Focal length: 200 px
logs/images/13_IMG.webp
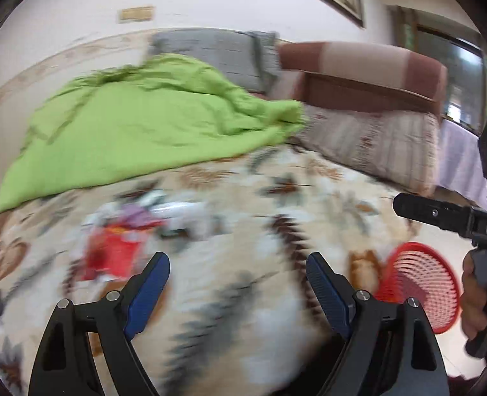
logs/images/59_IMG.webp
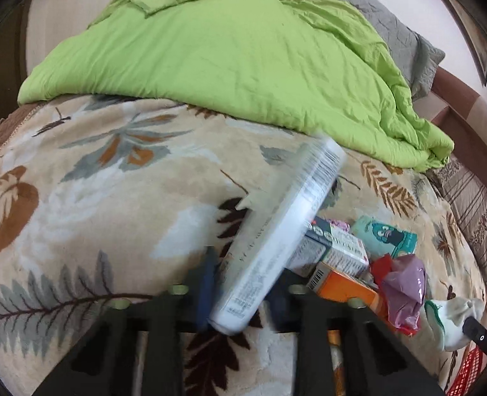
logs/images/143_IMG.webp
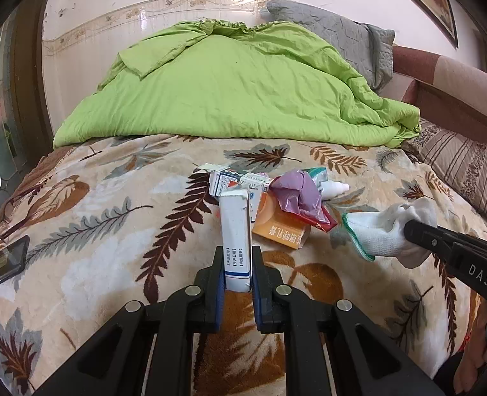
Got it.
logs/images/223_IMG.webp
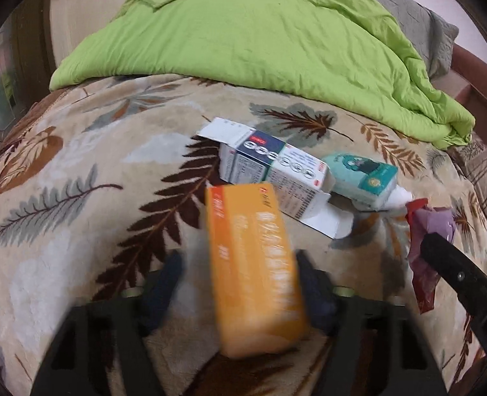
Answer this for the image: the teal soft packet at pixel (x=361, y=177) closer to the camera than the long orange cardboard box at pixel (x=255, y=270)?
No.
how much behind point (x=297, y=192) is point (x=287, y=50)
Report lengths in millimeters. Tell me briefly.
Approximately 168 millimeters.
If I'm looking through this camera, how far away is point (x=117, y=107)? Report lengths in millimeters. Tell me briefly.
About 229 millimeters.
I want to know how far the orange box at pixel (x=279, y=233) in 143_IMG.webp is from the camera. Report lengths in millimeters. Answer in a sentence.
The depth is 201 millimeters.
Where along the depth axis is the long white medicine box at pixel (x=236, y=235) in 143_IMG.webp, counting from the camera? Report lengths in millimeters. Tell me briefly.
Around 90 millimeters.
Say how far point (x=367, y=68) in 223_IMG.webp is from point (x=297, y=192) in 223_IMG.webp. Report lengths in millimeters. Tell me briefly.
Best guess: 482 millimeters.
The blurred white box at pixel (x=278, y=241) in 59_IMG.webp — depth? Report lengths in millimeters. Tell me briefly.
86 millimeters.
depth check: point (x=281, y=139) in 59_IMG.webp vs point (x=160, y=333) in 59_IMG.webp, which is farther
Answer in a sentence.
My answer is point (x=281, y=139) in 59_IMG.webp.
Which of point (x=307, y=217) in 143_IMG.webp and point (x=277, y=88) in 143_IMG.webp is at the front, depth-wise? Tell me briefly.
Point (x=307, y=217) in 143_IMG.webp, it seems.
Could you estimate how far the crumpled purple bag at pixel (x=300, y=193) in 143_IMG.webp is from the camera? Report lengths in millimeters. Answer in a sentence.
It's roughly 192 millimeters from the lens.
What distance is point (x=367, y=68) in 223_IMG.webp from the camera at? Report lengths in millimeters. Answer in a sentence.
The depth is 348 millimeters.
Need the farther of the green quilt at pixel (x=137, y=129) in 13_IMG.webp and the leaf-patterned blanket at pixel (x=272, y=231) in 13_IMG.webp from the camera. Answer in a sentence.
I'd go with the green quilt.
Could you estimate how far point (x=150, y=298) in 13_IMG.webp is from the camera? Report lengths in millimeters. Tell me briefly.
Roughly 79 millimeters.
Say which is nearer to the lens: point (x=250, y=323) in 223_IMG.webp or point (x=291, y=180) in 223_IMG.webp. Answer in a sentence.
I'd say point (x=250, y=323) in 223_IMG.webp.
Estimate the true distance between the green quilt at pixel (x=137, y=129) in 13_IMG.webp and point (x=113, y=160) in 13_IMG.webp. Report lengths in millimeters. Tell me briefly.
~144 millimeters
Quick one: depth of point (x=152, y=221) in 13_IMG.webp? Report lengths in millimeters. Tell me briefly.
Roughly 288 millimeters.
